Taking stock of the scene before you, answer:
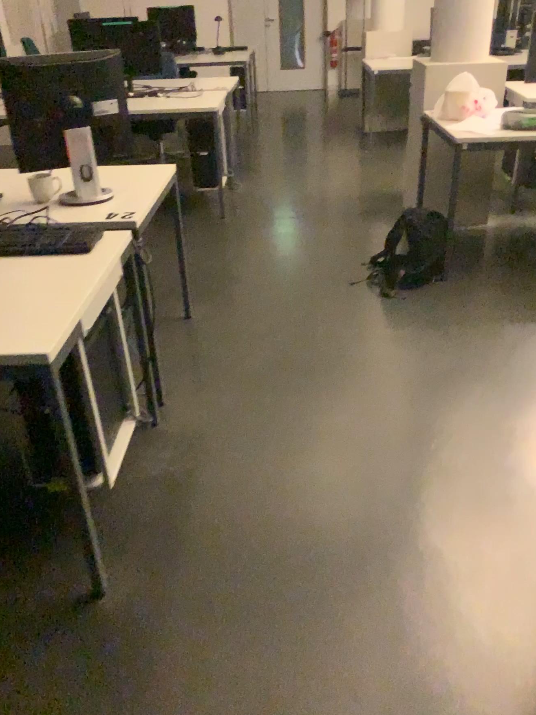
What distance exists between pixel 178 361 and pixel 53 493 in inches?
36.7

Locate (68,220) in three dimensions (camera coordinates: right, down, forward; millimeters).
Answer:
(-664, -454, 2148)

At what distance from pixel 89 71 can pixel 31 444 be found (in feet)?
4.23

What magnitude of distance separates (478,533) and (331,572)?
0.45 meters

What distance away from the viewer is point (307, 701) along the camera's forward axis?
1.43 metres

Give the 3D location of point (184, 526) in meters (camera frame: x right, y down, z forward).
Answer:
(-0.25, 0.50, 1.92)

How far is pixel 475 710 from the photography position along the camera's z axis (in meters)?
1.39

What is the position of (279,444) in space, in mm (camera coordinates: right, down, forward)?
(41, 305, 2261)

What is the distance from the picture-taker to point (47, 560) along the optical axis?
1838mm

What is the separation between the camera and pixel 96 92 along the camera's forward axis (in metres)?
2.26

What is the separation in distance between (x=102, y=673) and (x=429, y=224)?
8.45 feet

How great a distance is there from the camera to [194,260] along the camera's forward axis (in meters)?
3.85

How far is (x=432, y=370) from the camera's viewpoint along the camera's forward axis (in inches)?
104

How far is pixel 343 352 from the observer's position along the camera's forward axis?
2797mm

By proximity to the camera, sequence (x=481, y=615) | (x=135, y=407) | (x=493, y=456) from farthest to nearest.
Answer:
1. (x=135, y=407)
2. (x=493, y=456)
3. (x=481, y=615)

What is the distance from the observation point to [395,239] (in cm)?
329

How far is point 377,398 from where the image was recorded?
8.14 feet

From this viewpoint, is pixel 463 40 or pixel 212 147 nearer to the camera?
pixel 463 40

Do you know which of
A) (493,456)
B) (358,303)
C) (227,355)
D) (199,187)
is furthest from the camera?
(199,187)

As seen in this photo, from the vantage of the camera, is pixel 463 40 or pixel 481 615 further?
pixel 463 40

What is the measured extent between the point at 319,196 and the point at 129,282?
301 cm

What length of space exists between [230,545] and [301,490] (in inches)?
12.2
